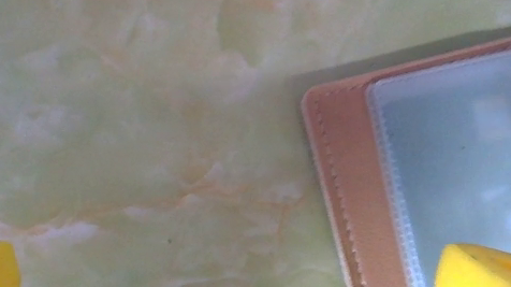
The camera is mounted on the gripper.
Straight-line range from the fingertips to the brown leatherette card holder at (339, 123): 4.4 cm.
